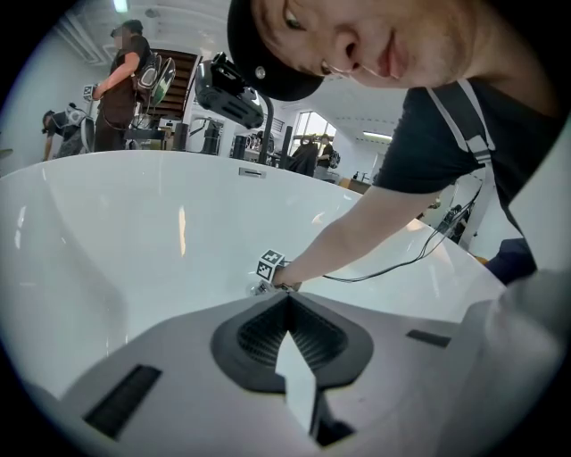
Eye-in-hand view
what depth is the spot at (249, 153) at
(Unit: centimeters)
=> Close to 283.9 cm.
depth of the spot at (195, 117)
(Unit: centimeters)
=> I'd say 203.1 cm.
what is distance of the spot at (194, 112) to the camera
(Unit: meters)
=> 1.979 m.
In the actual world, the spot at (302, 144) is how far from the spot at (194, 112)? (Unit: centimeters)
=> Around 247.1 cm, point to point.
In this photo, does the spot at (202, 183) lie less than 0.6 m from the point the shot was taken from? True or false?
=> True
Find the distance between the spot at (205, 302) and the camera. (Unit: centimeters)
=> Close to 44.6 cm.
